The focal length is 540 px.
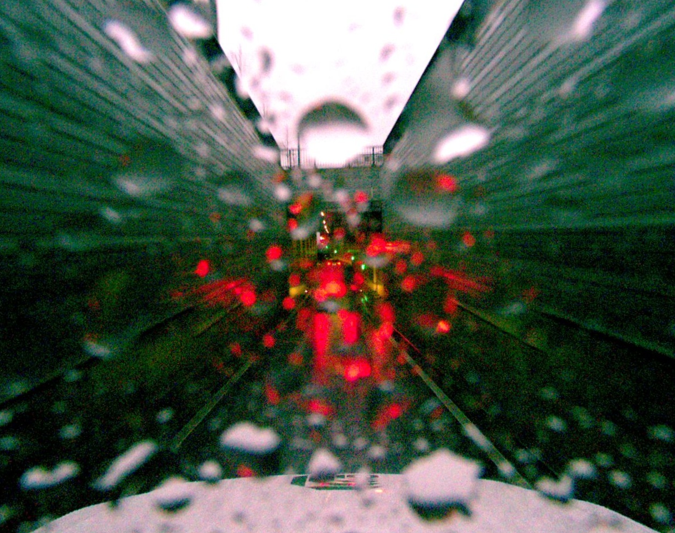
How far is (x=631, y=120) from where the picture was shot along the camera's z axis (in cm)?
465

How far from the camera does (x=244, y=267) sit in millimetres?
13879

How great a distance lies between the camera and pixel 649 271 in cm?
445

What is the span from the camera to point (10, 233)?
3.73 m

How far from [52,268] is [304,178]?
77.6ft

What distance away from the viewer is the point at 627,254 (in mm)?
4744

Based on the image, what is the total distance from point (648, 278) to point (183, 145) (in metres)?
6.65

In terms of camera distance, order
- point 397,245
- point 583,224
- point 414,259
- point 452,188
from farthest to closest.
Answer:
point 397,245 → point 414,259 → point 452,188 → point 583,224

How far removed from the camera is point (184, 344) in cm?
793

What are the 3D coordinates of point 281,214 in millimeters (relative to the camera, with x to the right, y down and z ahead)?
(-2582, -2309, 24340)

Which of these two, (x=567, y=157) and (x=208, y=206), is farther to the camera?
(x=208, y=206)

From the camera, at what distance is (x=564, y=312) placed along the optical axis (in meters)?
6.06

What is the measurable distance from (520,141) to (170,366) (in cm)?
556

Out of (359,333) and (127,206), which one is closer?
(127,206)

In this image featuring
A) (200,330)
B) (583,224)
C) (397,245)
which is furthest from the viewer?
(397,245)

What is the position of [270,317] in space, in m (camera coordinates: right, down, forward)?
(-2.32, 1.71, 18.21)

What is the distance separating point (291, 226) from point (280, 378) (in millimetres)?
22345

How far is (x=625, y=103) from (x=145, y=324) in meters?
5.42

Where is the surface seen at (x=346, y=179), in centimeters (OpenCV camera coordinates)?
(37, -440, 2754)

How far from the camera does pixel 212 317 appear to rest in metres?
9.94

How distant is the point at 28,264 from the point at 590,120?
5.14 m

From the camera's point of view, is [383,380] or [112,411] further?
[383,380]

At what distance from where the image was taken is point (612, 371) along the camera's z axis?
511 centimetres
